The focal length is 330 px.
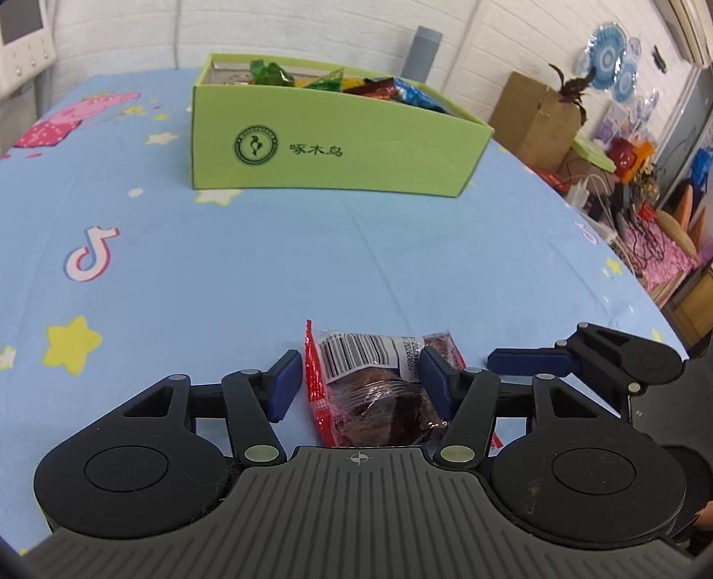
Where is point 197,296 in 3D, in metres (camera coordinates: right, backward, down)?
(-0.097, -0.178, 0.010)

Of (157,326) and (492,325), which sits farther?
(492,325)

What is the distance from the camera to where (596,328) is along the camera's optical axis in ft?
0.582

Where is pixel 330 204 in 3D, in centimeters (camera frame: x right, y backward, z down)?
(-2.8, -27.9, -6.4)

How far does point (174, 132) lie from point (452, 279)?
1.092ft

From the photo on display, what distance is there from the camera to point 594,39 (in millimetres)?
728

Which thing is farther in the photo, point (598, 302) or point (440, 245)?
point (598, 302)

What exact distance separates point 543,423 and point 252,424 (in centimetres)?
6.9

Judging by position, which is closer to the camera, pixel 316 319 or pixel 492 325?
pixel 316 319

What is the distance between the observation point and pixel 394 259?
251 mm

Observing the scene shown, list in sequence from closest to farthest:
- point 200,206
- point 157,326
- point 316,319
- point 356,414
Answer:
point 356,414
point 157,326
point 316,319
point 200,206

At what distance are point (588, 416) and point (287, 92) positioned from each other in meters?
0.254

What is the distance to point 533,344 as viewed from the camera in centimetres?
23.1

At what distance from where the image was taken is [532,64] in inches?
30.62

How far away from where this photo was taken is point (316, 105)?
0.752 feet

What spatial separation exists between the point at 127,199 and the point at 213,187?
0.076 meters

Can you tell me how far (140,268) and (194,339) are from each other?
67 millimetres

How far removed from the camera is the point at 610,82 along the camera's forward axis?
90.2cm

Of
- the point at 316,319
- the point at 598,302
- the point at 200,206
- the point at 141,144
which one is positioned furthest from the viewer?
the point at 598,302

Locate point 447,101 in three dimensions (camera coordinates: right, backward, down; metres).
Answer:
(0.100, -0.352, -0.214)

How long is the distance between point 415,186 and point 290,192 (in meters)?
0.128

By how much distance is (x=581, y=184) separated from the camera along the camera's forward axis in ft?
2.500

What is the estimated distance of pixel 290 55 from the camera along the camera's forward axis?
1.925ft
